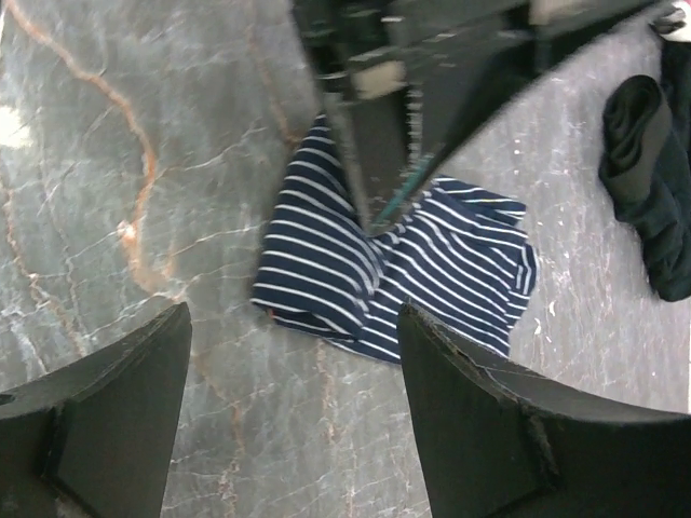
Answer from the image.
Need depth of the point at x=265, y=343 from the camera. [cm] It's 18.8 cm away.
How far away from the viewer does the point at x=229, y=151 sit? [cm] Roughly 17.7 cm from the viewpoint.
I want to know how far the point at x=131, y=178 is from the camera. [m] It's about 0.152 m away.
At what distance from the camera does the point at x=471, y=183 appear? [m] Roughly 0.287 m from the viewpoint.
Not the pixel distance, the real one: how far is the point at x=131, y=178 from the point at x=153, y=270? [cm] 3.2 cm
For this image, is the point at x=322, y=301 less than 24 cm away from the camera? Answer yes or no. Yes
